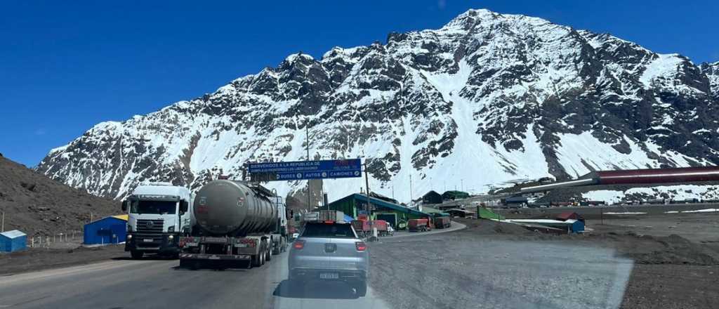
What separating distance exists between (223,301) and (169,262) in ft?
47.2

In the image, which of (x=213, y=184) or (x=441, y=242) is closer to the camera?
(x=213, y=184)

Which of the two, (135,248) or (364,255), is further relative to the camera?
(135,248)

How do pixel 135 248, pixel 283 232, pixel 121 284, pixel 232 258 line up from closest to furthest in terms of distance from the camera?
pixel 121 284 → pixel 232 258 → pixel 135 248 → pixel 283 232

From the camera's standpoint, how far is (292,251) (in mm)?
13898

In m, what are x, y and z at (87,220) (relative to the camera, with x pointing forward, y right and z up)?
(58.97, -27.44, -6.69)

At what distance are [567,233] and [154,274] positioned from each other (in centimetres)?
4366

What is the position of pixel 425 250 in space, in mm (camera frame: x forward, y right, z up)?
(34344, 3898, -5630)

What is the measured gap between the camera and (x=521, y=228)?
62719 millimetres

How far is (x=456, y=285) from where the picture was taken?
1588cm

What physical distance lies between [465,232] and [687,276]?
149ft

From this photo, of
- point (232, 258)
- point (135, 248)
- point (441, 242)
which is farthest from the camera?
point (441, 242)

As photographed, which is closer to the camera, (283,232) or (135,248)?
(135,248)

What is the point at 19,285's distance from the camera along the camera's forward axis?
53.4ft

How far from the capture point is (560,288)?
15289mm

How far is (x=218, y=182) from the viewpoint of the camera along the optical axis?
21812mm

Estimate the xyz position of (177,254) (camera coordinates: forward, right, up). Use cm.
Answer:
(2833, -879, -485)

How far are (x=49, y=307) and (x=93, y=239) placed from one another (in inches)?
1367

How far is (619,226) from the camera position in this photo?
6788 cm

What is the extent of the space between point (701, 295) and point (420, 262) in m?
12.1

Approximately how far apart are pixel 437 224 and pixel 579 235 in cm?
3171

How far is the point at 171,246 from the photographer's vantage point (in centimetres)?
2639

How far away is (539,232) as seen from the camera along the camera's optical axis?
5759cm
